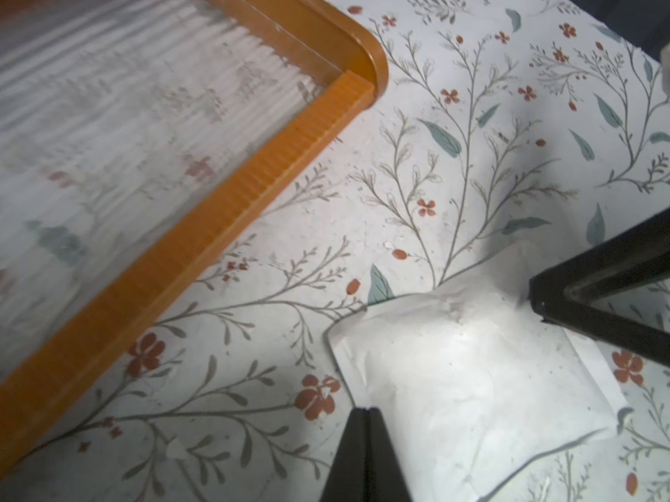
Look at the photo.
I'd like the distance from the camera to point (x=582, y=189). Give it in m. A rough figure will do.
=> 0.18
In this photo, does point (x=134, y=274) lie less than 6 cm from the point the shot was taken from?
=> No.
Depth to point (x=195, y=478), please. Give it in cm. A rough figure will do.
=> 12
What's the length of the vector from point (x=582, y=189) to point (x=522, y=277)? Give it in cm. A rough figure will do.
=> 8
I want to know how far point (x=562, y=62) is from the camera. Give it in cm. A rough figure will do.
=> 22
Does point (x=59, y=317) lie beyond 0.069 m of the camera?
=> Yes.
